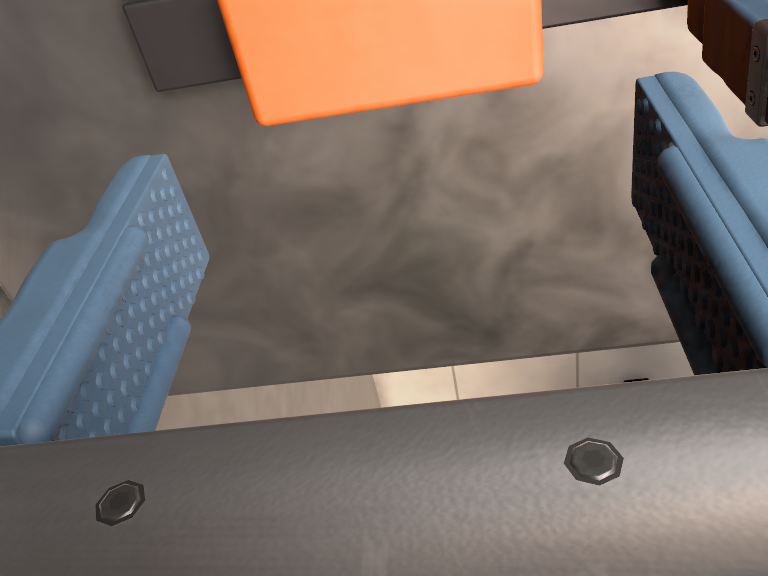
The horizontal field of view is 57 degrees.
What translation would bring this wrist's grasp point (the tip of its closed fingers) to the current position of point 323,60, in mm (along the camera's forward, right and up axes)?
(126, -27, 65)

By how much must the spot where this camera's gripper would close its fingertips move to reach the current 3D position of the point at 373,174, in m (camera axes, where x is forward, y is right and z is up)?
(0.217, -0.009, 0.035)

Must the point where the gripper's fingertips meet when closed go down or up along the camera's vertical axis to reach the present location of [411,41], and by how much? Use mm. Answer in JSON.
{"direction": "up", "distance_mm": 70}

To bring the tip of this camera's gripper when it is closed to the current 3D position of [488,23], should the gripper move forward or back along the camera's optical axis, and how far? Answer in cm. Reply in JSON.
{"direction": "forward", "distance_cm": 11.5}

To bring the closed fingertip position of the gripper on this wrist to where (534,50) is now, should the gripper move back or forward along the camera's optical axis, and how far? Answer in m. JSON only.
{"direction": "forward", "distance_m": 0.122}

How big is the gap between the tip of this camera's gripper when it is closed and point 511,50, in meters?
0.146

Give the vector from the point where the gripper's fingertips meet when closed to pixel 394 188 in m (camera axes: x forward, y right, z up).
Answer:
(0.222, 0.002, 0.028)

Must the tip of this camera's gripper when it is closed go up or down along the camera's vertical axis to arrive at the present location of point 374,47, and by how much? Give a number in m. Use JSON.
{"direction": "up", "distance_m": 0.069}

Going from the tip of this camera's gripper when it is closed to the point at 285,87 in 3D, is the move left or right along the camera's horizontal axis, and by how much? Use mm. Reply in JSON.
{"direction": "left", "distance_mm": 43}

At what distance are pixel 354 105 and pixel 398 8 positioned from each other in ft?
0.140

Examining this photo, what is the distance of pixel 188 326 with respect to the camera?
0.143m

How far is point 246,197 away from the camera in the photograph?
37.9cm

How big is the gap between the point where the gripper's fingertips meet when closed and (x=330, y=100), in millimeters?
148

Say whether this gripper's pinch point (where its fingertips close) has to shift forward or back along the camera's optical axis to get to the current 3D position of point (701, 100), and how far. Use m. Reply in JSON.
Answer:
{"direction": "back", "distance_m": 0.028}

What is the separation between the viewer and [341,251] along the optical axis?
0.401 metres

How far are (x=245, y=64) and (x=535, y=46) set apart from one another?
0.113 m

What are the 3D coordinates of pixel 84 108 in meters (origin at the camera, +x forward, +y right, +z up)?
(0.349, -0.147, 0.088)

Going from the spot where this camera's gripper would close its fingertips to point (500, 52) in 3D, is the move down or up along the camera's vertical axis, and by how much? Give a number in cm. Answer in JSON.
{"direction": "up", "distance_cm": 6.7}

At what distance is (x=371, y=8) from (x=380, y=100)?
37 mm

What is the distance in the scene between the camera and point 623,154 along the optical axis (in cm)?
35.8
